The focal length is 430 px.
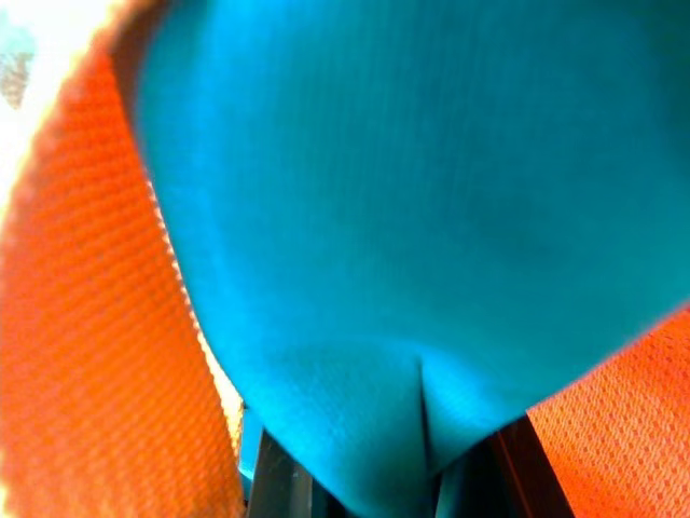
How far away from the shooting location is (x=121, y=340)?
53 mm

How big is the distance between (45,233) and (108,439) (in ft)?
0.09

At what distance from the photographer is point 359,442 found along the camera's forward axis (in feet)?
0.19

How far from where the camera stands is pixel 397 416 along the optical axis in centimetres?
5.8

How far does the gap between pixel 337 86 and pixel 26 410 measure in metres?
0.05

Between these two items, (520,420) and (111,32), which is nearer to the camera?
(111,32)

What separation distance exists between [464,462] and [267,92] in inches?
2.28

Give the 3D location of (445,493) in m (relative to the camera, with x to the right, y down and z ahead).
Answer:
(0.016, 0.036, 0.065)

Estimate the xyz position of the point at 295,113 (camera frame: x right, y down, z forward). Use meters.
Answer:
(-0.005, -0.018, 0.052)

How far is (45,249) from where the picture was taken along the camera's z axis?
4.6 cm

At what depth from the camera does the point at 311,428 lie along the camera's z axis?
0.191ft

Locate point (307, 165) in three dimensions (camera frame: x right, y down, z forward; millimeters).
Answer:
(-4, -12, 55)

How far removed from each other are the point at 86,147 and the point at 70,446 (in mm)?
35

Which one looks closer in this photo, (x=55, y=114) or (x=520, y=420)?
(x=55, y=114)

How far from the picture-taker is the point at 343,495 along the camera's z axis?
5.8 centimetres

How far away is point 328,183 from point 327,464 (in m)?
0.04

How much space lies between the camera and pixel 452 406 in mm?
61

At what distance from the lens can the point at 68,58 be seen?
0.04 m

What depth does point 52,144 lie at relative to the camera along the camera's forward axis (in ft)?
0.14
